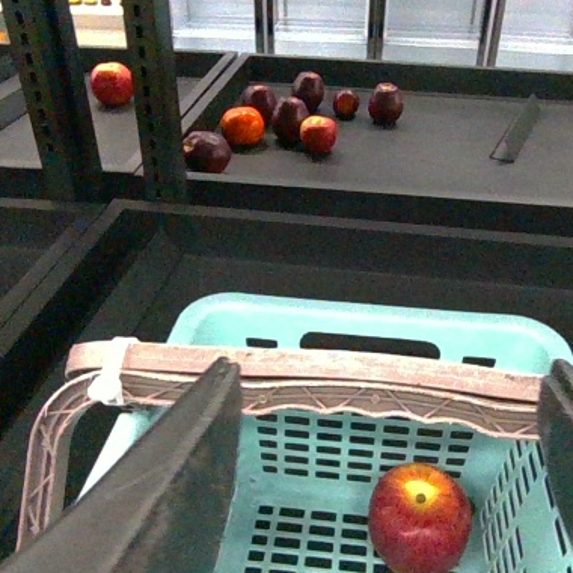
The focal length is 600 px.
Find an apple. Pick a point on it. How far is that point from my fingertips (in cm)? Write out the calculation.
Where the fingertips would meet: at (385, 374), depth ~ 10.2 cm
Apple: at (419, 519), depth ~ 44.0 cm
Ahead = object depth - fingertip depth = 44.0 - 10.2 = 33.8 cm
Right of the fingertips ~ 5.5 cm
Down from the fingertips ~ 17.8 cm
Distance = sqrt(ahead**2 + right**2 + down**2) = sqrt(33.8**2 + 5.5**2 + 17.8**2) = 38.6 cm
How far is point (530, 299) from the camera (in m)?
0.799
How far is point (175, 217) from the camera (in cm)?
84.0
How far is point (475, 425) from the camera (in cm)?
24.1
